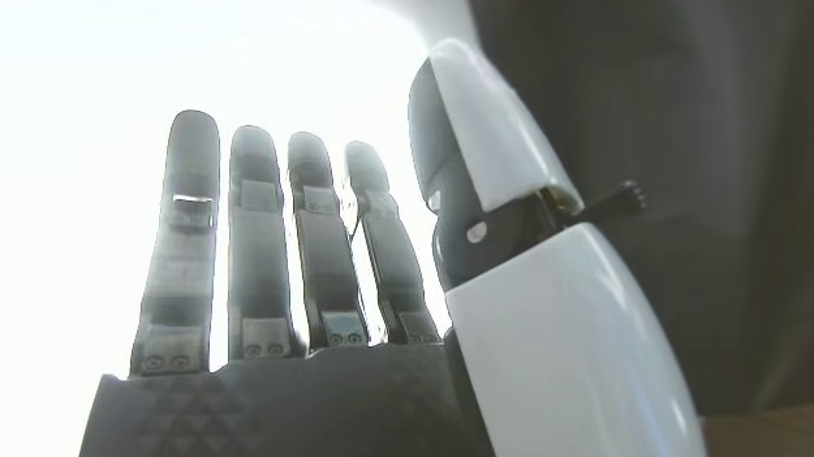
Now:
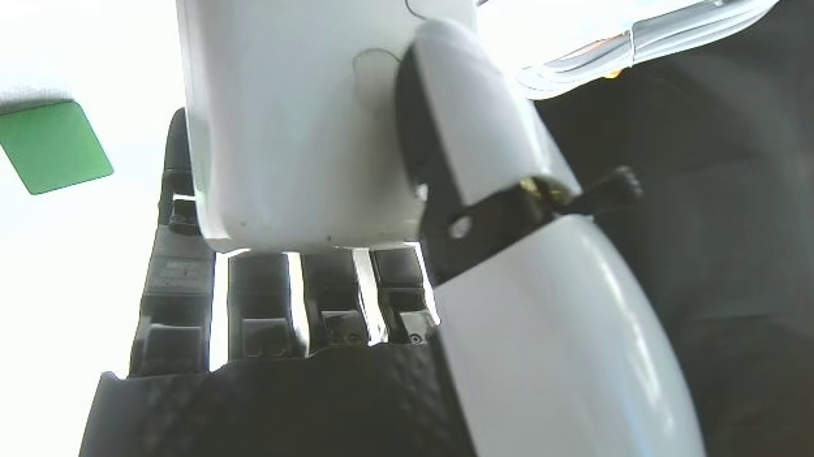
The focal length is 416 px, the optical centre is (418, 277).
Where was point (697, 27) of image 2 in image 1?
out of view
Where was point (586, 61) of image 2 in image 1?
out of view
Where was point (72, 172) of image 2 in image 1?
out of view
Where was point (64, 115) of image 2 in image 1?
out of view
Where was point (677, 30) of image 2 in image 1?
out of view
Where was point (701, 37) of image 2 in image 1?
out of view
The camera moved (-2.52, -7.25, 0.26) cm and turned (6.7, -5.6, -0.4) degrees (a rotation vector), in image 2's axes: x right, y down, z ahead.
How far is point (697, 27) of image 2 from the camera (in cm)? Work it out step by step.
In image 1: out of view, so can't triangulate
Depth by eye ~ 27.2 cm
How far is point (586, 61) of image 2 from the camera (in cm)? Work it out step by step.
In image 1: out of view, so can't triangulate
Depth by eye ~ 27.6 cm
